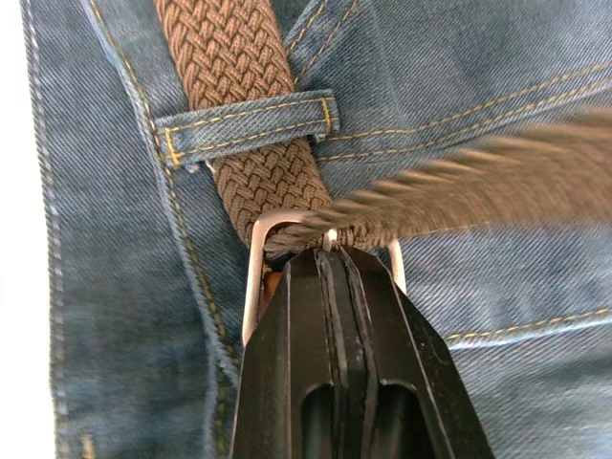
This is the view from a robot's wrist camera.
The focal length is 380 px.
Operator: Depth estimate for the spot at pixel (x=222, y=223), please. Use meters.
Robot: 0.100
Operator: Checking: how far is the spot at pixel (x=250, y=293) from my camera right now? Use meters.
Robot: 0.085
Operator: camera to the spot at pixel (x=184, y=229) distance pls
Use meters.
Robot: 0.100
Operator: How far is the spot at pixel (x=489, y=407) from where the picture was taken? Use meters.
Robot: 0.101
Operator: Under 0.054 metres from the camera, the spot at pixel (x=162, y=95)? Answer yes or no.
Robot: No
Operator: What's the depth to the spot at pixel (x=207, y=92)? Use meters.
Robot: 0.099
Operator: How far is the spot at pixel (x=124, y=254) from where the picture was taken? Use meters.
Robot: 0.098
